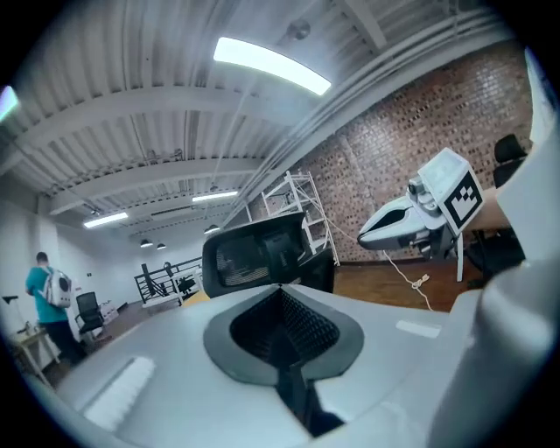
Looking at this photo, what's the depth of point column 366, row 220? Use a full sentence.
Seen from the camera, point column 366, row 220 lies at a depth of 6.6 ft.
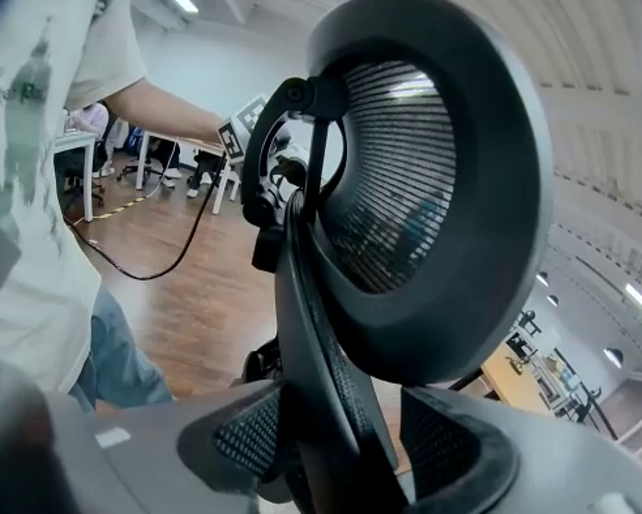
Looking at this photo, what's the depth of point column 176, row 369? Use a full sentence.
Seen from the camera, point column 176, row 369 lies at a depth of 2.8 ft.
